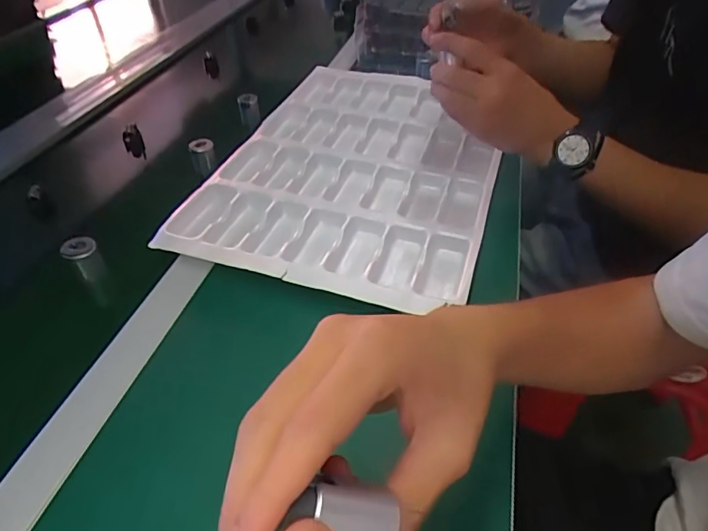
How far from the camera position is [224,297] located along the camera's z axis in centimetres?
45.2

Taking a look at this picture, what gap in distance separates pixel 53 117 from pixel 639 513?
1.22m

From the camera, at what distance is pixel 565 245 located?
0.65m

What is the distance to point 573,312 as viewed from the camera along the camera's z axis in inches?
12.66

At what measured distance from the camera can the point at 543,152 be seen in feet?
1.86

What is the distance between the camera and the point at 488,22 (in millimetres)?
523

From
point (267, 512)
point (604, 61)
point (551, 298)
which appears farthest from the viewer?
point (604, 61)

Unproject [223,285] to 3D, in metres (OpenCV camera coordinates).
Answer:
(-0.122, 0.019, 0.456)

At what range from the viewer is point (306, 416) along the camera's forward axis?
0.17m

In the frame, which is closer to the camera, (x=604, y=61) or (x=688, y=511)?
(x=688, y=511)

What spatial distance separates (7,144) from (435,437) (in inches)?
48.44

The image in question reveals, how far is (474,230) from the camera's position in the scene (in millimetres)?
491

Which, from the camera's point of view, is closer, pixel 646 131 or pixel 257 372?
pixel 257 372

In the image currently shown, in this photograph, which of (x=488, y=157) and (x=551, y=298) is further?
(x=488, y=157)

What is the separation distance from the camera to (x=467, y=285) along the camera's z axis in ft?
1.47

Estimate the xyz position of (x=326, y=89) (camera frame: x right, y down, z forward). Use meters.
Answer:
(-0.040, -0.256, 0.711)

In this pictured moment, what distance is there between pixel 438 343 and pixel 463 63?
40.0cm

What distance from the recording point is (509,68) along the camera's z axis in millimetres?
478

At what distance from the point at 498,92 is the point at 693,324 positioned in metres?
0.27

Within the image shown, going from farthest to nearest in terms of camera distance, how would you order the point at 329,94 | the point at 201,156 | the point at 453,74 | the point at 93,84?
the point at 93,84, the point at 329,94, the point at 201,156, the point at 453,74

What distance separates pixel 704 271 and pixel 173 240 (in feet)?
1.45

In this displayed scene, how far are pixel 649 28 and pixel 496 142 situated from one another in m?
0.26

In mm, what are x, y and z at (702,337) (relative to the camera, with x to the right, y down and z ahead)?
(238, 49, 334)
